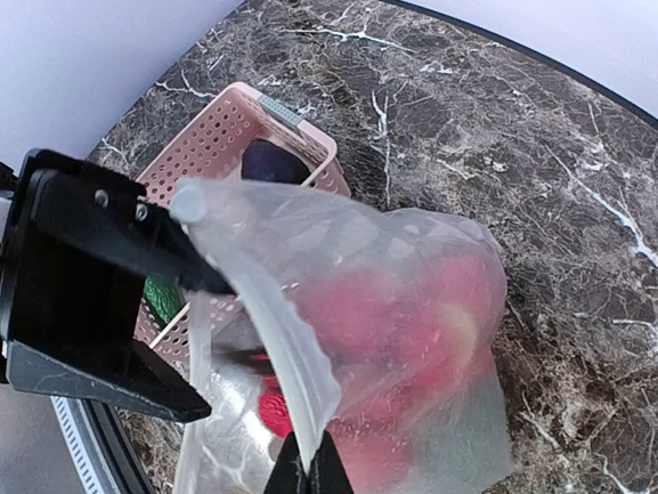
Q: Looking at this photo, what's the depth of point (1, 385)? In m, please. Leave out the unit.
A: 0.54
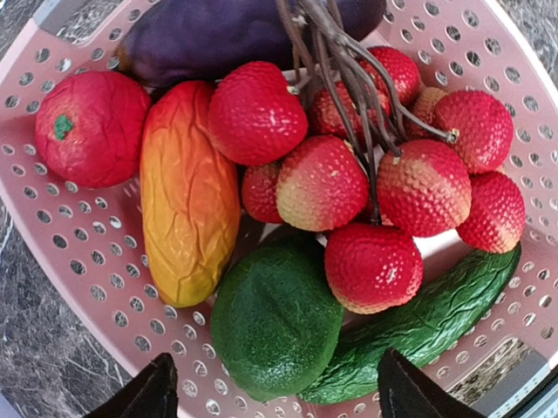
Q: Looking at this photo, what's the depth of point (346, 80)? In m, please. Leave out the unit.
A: 0.09
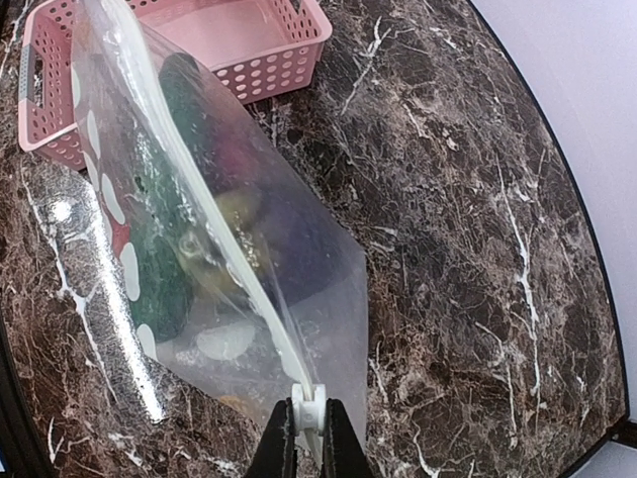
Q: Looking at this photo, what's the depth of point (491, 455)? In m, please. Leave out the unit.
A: 0.30
